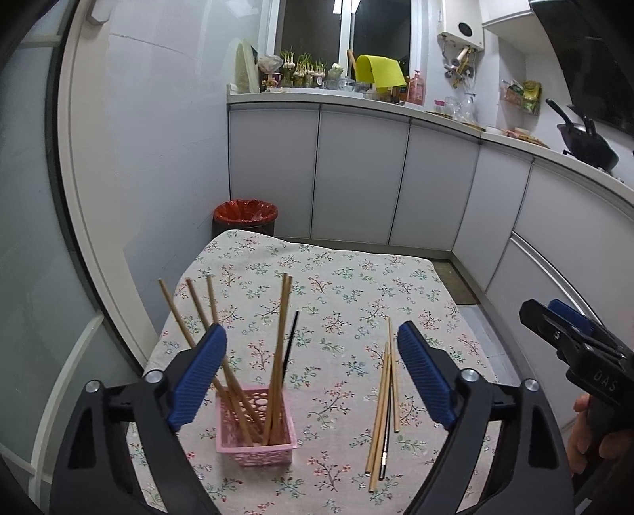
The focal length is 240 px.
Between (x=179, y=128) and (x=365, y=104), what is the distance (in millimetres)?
722

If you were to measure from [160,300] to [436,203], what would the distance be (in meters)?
1.223

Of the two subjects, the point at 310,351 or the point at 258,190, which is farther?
the point at 258,190

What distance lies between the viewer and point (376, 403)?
31.0 cm

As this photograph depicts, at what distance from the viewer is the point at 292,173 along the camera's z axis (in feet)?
3.377

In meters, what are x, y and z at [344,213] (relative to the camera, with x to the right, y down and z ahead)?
(0.149, -0.229, 1.130)

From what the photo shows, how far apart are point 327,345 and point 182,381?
354 millimetres

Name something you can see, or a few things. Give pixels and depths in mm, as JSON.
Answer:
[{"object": "floral tablecloth", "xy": [337, 285], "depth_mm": 535}, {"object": "pink perforated basket", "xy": [258, 424], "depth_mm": 230}]

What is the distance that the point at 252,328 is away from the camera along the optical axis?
16.45 inches

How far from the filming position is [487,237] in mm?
907

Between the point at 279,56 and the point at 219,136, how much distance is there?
929 mm

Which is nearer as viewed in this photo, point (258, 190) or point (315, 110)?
point (315, 110)

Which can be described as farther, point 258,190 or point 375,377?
point 258,190

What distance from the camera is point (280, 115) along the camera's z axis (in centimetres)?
88.8

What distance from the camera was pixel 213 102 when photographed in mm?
724

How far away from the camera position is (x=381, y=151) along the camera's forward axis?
3.170 feet

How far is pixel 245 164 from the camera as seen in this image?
1.008 meters

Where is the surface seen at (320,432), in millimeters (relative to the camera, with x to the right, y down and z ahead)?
(11, 228, 270)
